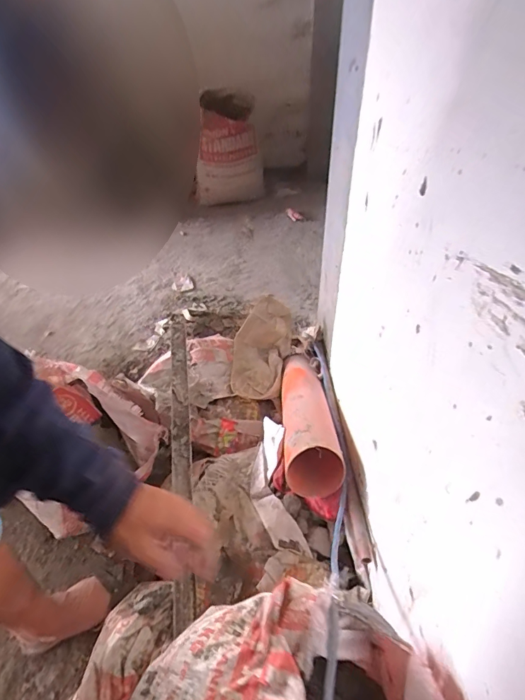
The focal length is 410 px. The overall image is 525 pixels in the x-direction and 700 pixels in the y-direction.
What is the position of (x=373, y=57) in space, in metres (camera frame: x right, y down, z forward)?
(0.163, -0.427, 0.603)

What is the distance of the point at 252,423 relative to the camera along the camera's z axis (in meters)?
1.03

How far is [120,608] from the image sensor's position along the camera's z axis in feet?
2.42

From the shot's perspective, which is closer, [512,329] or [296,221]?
[512,329]

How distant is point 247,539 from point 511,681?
1.723ft

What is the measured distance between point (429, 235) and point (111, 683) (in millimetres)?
770

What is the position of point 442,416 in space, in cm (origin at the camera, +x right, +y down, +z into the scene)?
(17.4, 6.4, 39.8)

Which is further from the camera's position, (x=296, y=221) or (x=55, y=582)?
(x=296, y=221)

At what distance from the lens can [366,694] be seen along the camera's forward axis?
1.557ft

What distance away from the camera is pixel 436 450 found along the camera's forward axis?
1.355 ft

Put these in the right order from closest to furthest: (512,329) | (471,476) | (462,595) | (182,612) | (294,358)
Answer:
1. (512,329)
2. (471,476)
3. (462,595)
4. (182,612)
5. (294,358)

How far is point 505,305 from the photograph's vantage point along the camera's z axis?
0.918 feet

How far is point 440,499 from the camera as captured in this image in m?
0.41

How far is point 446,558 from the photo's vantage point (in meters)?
0.41

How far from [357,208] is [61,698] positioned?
1041 mm

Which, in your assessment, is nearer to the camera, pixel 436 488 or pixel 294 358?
pixel 436 488

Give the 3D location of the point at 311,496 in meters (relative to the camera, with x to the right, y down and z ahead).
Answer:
(0.088, 0.263, 0.742)

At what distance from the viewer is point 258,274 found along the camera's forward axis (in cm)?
177.1

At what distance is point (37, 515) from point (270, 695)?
747 millimetres

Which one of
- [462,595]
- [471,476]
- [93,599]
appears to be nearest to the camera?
[471,476]

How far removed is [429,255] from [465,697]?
1.329 feet

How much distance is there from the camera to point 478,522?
1.093ft

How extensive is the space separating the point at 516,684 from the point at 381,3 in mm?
759
